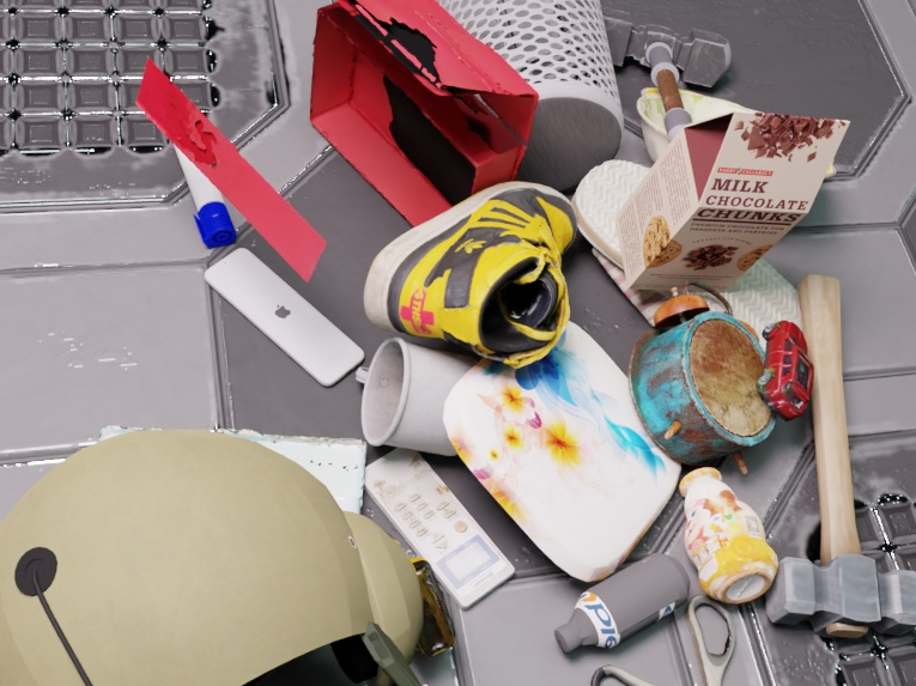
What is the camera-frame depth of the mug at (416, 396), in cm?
85.5
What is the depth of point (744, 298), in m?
0.962
